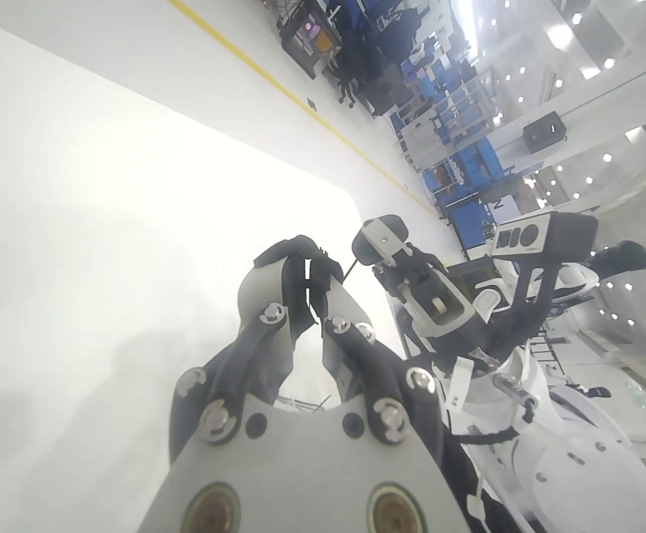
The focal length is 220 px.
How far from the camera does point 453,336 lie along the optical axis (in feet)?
0.619

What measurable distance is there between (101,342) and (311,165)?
1947mm

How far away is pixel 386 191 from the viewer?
321.4cm

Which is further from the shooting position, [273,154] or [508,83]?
[508,83]

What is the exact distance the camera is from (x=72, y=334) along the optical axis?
0.596 feet

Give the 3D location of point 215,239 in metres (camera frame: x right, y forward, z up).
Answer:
(-0.130, 0.307, 0.035)

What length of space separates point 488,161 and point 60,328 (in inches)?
278.65

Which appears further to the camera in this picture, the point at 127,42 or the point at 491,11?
the point at 491,11

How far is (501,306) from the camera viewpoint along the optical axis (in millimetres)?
1760

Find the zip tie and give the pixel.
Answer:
(351, 268)

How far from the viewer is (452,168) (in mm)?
5334

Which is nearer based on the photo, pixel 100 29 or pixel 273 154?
pixel 100 29

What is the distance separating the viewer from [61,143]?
0.721ft

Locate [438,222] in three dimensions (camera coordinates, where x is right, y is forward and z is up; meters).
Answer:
(2.991, 5.267, 0.994)

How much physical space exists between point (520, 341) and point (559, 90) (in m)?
7.914

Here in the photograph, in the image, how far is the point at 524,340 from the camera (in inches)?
7.29

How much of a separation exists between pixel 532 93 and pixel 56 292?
801.9 cm

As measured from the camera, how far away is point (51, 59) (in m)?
0.236
